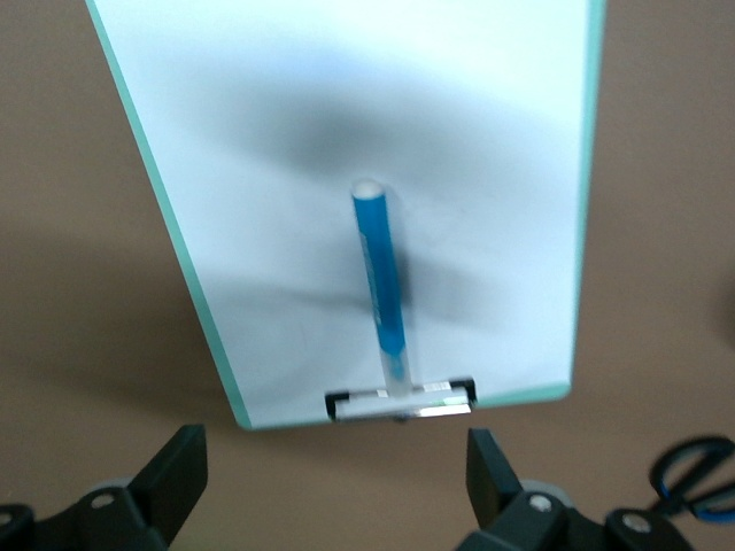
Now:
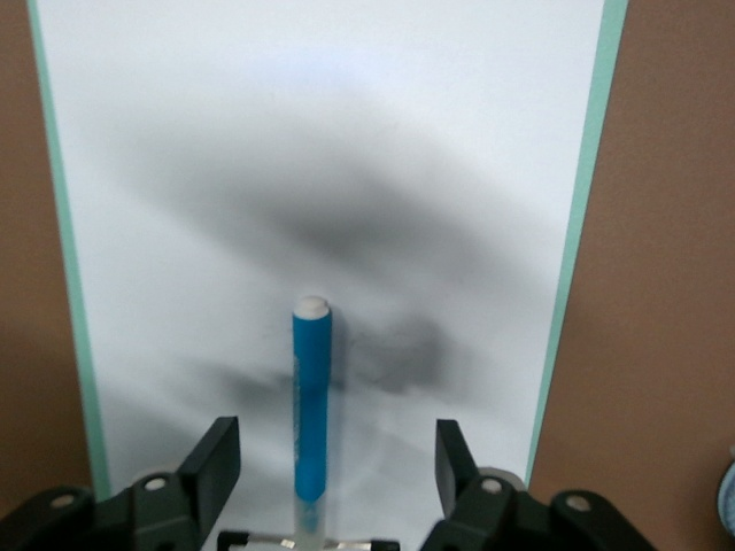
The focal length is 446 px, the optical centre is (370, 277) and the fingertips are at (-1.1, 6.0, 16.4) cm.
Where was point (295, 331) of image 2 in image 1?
[357, 212]
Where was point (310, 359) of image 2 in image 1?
[375, 233]
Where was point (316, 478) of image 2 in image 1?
[396, 335]
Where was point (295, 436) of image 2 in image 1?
[373, 300]
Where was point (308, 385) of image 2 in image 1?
[377, 255]
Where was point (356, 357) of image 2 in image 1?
[413, 225]
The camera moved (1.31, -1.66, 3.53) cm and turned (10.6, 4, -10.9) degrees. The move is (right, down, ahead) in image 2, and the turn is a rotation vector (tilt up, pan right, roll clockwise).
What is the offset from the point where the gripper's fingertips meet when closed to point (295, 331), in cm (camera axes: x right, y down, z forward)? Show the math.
Match in image 1: (357, 212)
Lens distortion: small
With the camera's turn undone = (357, 212) rotated by (-10.6, -4, 10.9) degrees = (331, 290)
Parallax in y = 290 - 331 = -41 px
Pixels from centre = 290 - 277 = 13 px
Depth = (focal length × move down - pixels from centre × move ahead) / parallax = (446 × (-1.66) - 13 × 3.53) / (-41) = (-740.36 - 45.89) / (-41) = -786.25 / (-41) = 19.2 cm
Right of the camera = (x - centre x) × depth / focal length = (295 - 370) × 19.2 / 446 = -3.2 cm
Down from the camera = (y - centre y) × depth / focal length = (331 - 277) × 19.2 / 446 = 2.3 cm
Offset = (right, down, depth) - fingertips = (-3.2, 2.3, 19.2) - (-1.1, 6.0, 16.4) = (-2.1, -3.7, 2.8) cm
Between the fingers? no
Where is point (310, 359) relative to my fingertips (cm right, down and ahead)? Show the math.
Match in image 1: (375, 233)
Lens distortion: small
With the camera's turn undone = (375, 233) rotated by (-10.6, -4, 10.9) degrees = (344, 314)
Parallax in y = 314 - 359 = -45 px
Pixels from centre = 314 - 277 = 37 px
Depth = (focal length × move down - pixels from centre × move ahead) / parallax = (446 × (-1.66) - 37 × 3.53) / (-45) = (-740.36 - 130.61) / (-45) = -870.97 / (-45) = 19.4 cm
Right of the camera = (x - centre x) × depth / focal length = (310 - 370) × 19.4 / 446 = -2.6 cm
Down from the camera = (y - centre y) × depth / focal length = (359 - 277) × 19.4 / 446 = 3.6 cm
Offset = (right, down, depth) - fingertips = (-2.6, 3.6, 19.4) - (-1.1, 6.0, 16.4) = (-1.5, -2.4, 3.0) cm
Between the fingers? no
